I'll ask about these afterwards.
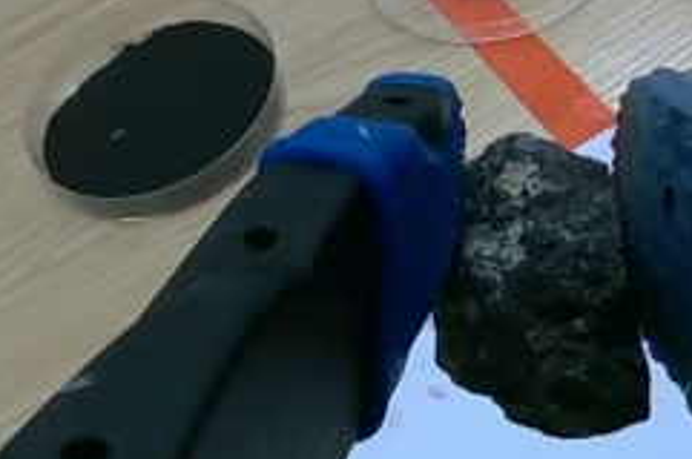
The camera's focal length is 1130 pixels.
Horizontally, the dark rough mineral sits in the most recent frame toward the right.
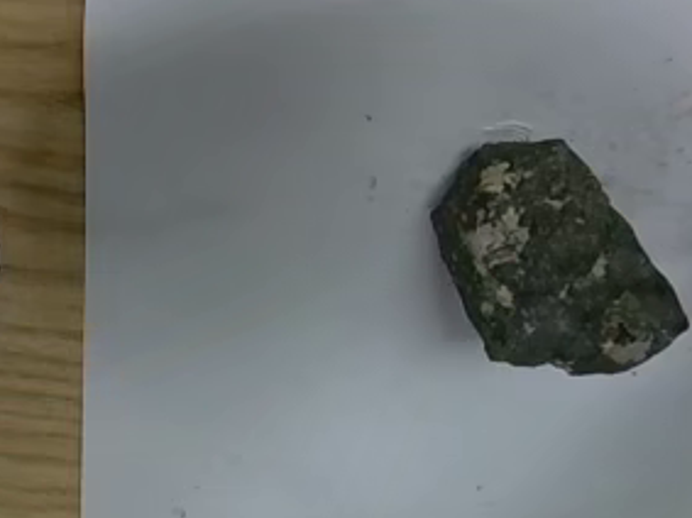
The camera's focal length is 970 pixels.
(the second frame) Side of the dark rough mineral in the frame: right.
